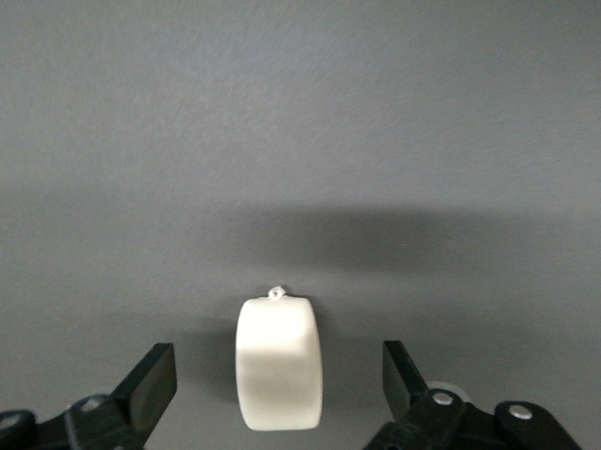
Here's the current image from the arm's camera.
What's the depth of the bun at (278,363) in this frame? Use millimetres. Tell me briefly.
It's roughly 155 mm from the lens.

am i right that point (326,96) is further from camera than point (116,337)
No

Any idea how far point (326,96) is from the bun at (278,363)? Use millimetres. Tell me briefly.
About 123 mm.

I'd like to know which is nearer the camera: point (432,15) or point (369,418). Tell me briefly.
Point (432,15) is closer.

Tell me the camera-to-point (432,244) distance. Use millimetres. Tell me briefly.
That's 180 mm.

